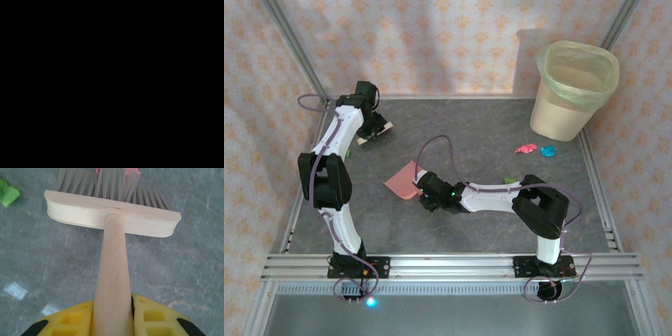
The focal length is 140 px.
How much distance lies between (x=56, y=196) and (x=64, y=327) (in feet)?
0.420

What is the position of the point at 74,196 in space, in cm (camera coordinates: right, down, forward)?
(-3.8, -5.9, 14.6)

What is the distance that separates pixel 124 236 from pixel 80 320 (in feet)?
0.260

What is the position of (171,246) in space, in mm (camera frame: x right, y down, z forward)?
(108, -11, 240)

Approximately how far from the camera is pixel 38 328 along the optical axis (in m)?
0.066

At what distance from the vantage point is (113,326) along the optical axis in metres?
0.065

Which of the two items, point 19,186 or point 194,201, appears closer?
point 19,186

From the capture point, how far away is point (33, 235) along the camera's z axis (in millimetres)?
199

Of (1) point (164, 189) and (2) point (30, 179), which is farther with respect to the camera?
(1) point (164, 189)

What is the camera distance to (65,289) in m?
0.220

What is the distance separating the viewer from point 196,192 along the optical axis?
232 millimetres

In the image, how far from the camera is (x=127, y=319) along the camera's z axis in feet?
0.229

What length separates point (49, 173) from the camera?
0.189 m

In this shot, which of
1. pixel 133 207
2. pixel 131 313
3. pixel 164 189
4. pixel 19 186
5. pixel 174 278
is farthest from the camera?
pixel 174 278

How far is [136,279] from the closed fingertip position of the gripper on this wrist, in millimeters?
152

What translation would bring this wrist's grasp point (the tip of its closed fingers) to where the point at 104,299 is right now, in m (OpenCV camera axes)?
(-0.004, -0.008, -0.017)

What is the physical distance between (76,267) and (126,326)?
0.163m

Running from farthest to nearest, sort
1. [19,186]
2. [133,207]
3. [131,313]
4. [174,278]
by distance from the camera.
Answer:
[174,278] > [19,186] > [133,207] > [131,313]

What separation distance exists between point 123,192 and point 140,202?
0.083 ft

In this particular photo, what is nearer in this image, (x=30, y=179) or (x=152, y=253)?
(x=30, y=179)

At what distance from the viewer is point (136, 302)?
7.8cm

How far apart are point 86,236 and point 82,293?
0.092m

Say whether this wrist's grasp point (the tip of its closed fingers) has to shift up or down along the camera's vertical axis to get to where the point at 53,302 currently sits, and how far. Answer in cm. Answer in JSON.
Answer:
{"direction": "down", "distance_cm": 4.5}

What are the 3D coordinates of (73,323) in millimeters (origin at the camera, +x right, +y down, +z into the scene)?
(-19, 38, 73)

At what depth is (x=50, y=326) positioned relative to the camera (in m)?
0.066

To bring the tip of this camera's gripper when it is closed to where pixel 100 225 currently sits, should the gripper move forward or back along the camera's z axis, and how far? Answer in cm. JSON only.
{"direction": "forward", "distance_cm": 5.9}

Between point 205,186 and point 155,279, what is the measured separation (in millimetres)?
182
